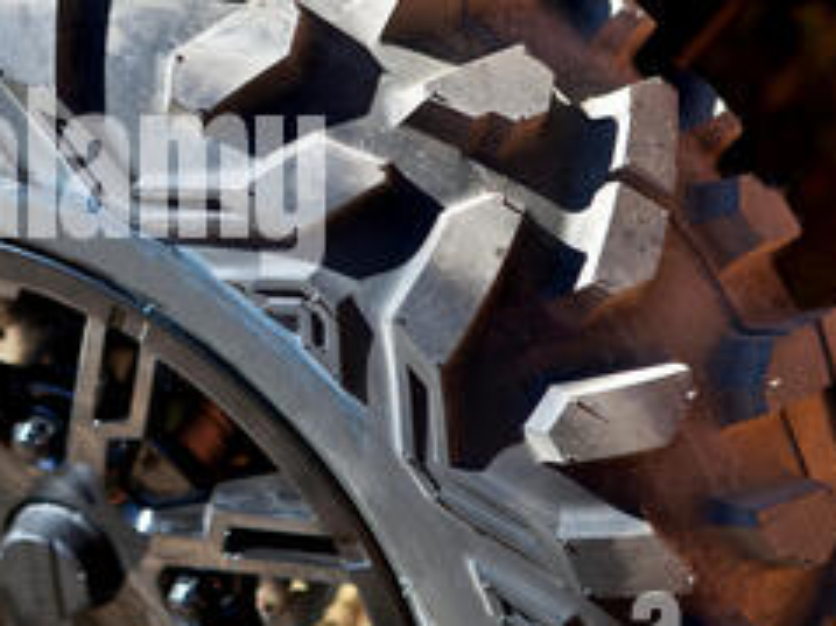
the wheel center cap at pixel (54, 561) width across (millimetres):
54
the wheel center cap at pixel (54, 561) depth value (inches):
41.0
